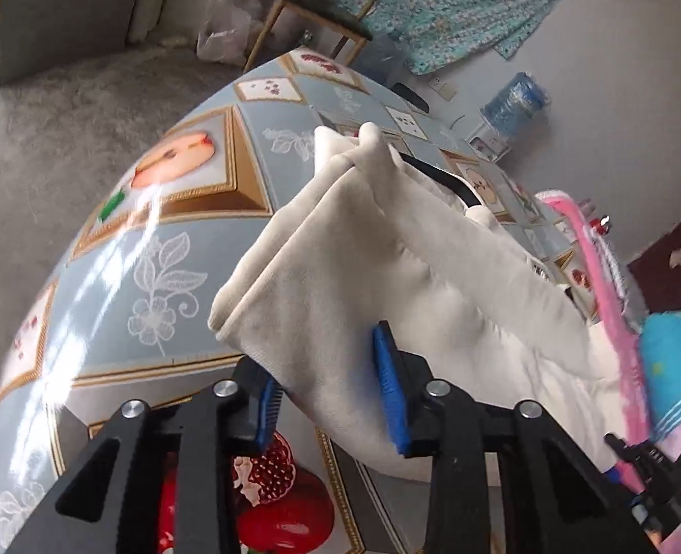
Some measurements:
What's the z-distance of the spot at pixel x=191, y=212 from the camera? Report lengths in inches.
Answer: 6.0
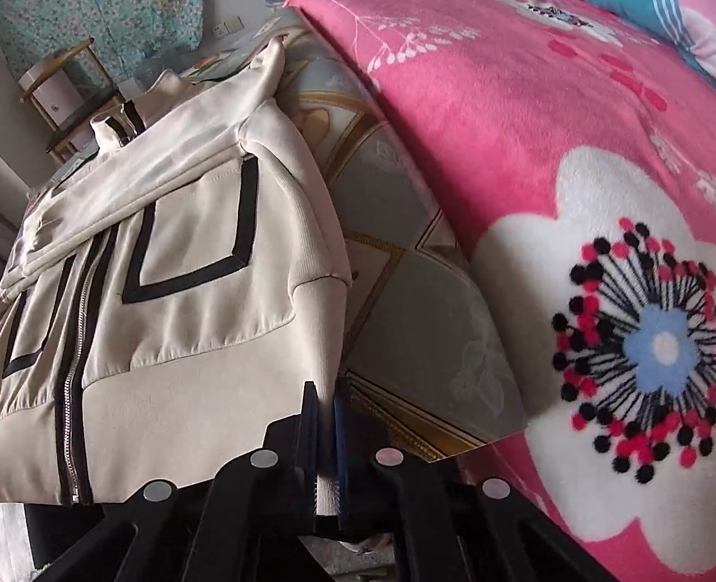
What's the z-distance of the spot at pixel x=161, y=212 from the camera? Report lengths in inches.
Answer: 10.5
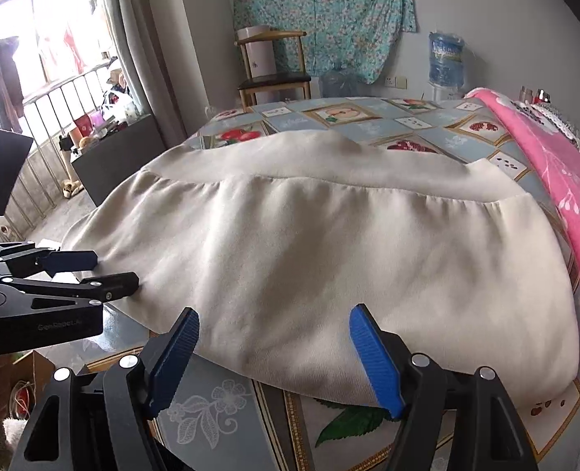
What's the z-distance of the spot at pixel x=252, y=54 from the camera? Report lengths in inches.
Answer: 57.7
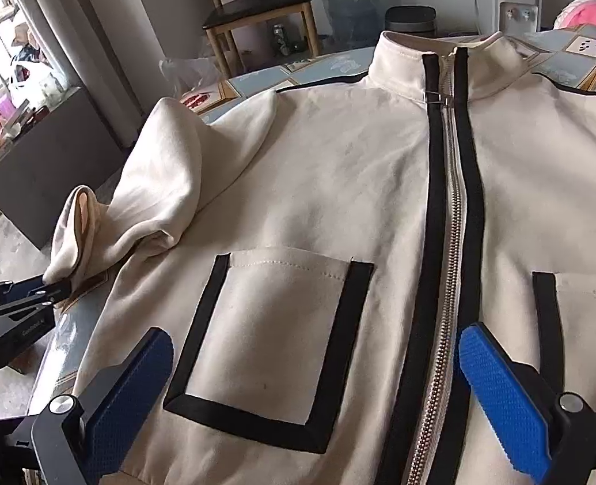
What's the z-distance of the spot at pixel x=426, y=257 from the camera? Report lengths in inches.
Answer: 8.6
